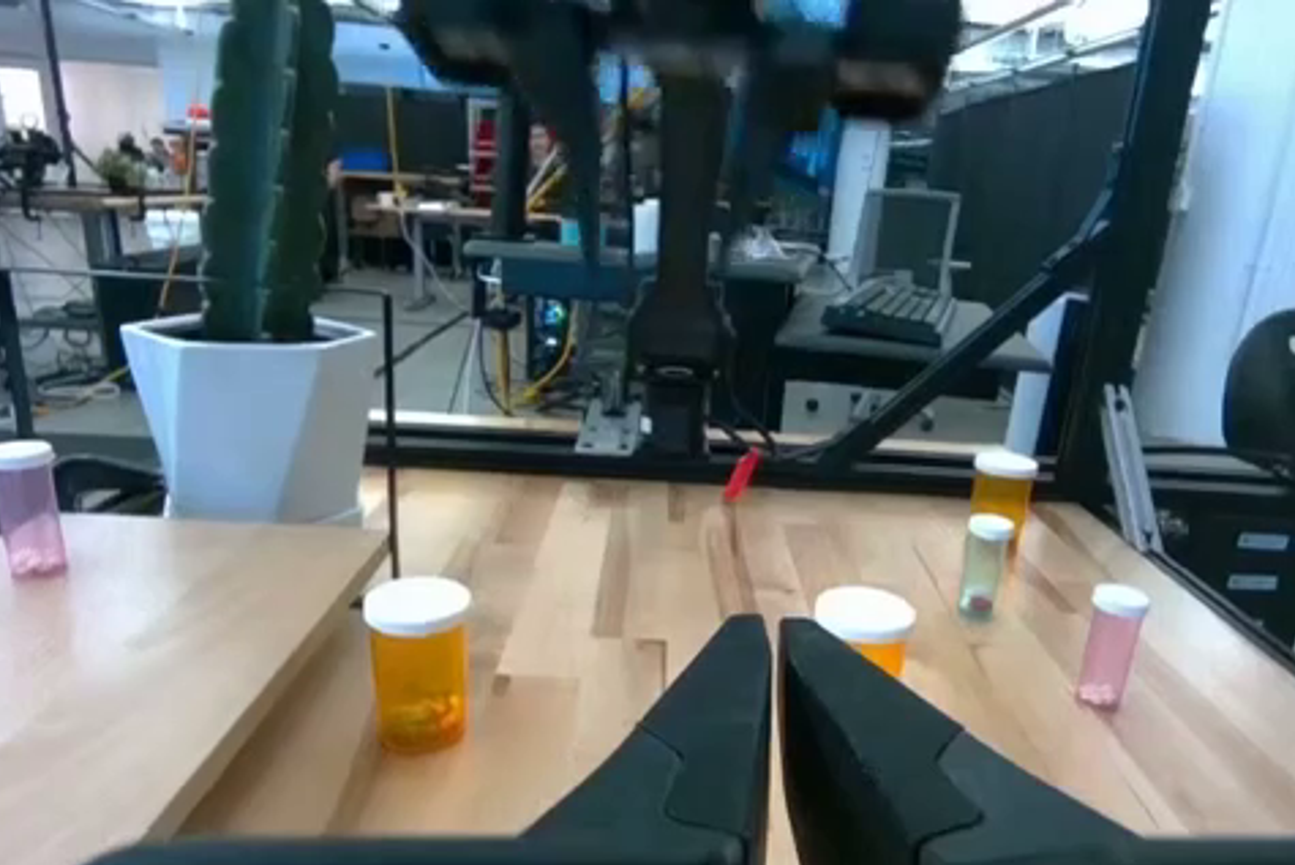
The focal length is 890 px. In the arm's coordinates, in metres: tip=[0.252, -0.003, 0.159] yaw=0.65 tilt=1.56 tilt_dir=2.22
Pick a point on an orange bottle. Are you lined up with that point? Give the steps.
Orange bottle: pixel (418, 658)
Going straight down, the gripper lands: below the image
Offset right in the image ≈ -0.127 m
Offset up in the image ≈ 0.258 m
Image right, in the arm's axes = (cos(yaw), sin(yaw)) = (cos(0.65), sin(0.65)) = (0.796, 0.605)
Image up, in the arm's axes = (-sin(yaw), cos(yaw)) = (-0.605, 0.796)
Move = offset right · image right + offset up · image up = -0.127 · (0.796, 0.605) + 0.258 · (-0.605, 0.796) = (-0.257, 0.129) m
New position = tip + move = (0.252, -0.003) + (-0.257, 0.129) = (-0.005, 0.126) m
Length of the move = √((-0.257)² + 0.129²) = 0.288 m
Lined up (within 0.02 m)? 0.288 ≥ 0.02, so no
